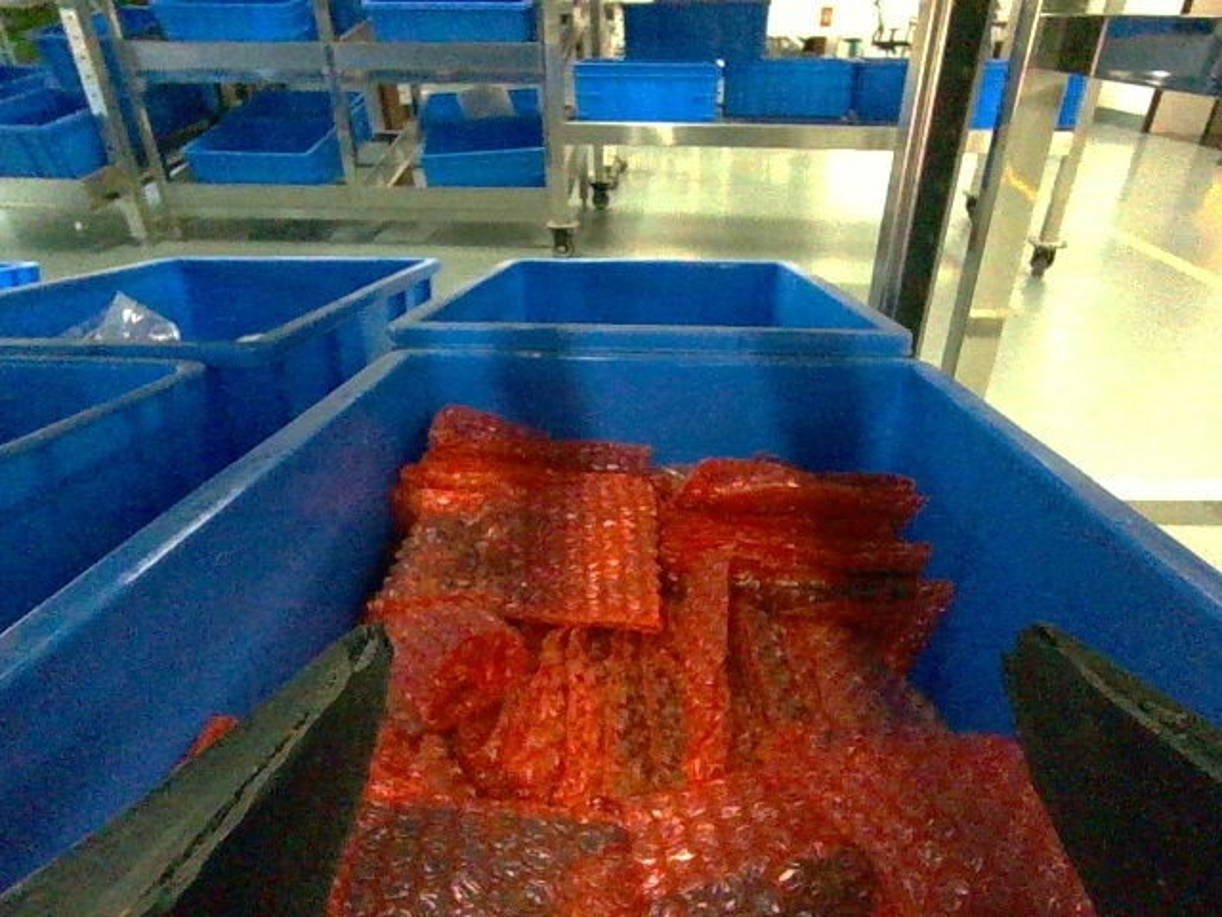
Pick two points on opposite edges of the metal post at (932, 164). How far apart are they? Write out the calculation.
Physical span ≈ 5.6 cm
Opposite edges: (897, 156), (958, 171)
Apparent span = √((958 − 897)² + (171 − 156)²) = 63 px
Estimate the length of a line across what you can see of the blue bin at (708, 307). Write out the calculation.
Physical span ≈ 34.9 cm
Opposite edges: (436, 303), (871, 310)
Apparent span = √((871 − 436)² + (310 − 303)²) = 435 px
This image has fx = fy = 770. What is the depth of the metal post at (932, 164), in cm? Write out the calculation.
Depth = focal length × physical span / apparent span = 770 × 5.6 / 63 = 68.4 cm
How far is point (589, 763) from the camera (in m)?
0.276
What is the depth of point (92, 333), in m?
0.706
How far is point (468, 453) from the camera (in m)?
0.461
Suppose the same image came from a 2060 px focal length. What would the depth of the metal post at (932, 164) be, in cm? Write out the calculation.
Depth = focal length × physical span / apparent span = 2060 × 5.6 / 63 = 183.1 cm
